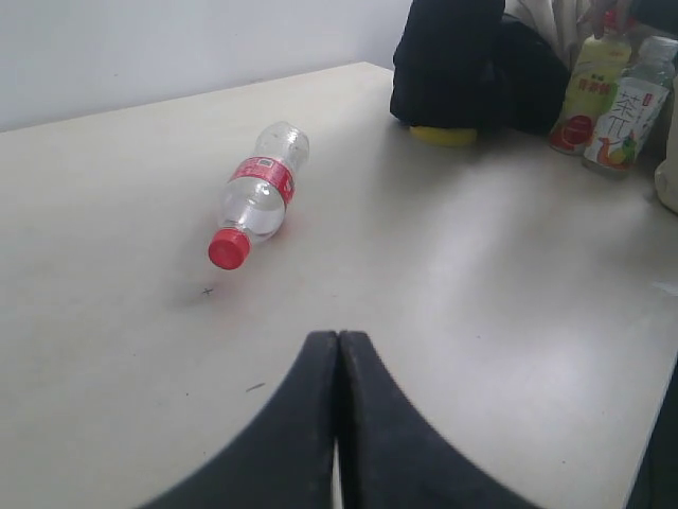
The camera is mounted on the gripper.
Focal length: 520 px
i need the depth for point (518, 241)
56.1 cm.
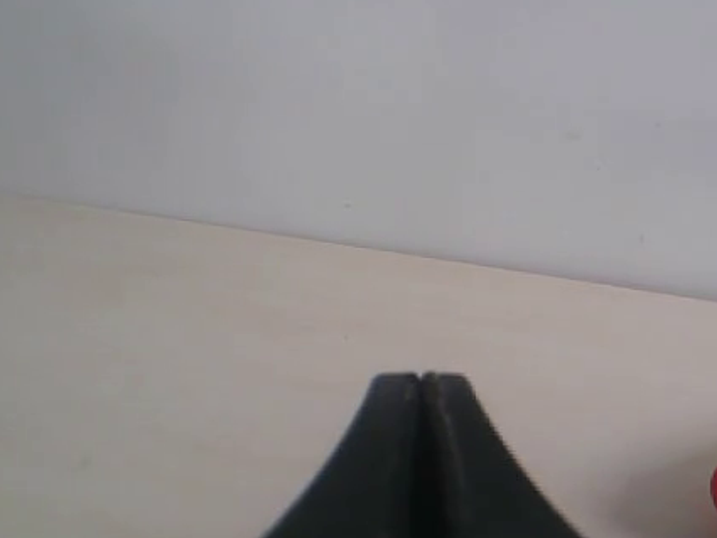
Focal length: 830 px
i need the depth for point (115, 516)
41.6 cm.
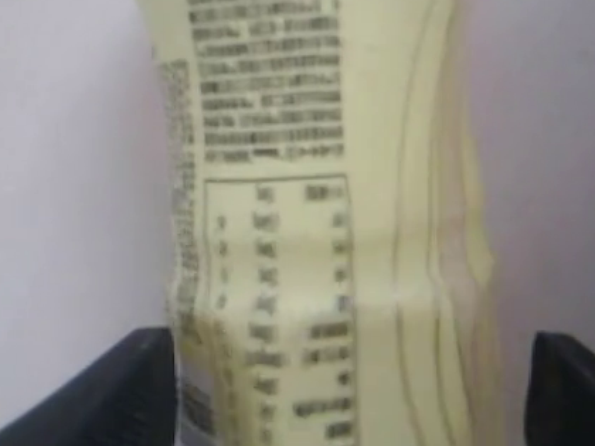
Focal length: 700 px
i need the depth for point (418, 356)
10.3 cm.
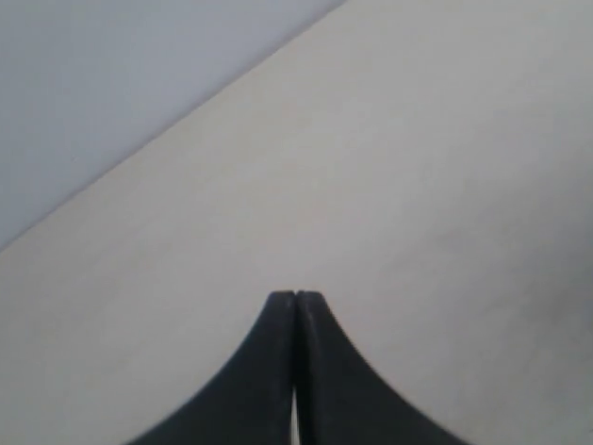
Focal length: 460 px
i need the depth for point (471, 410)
26.2 cm.
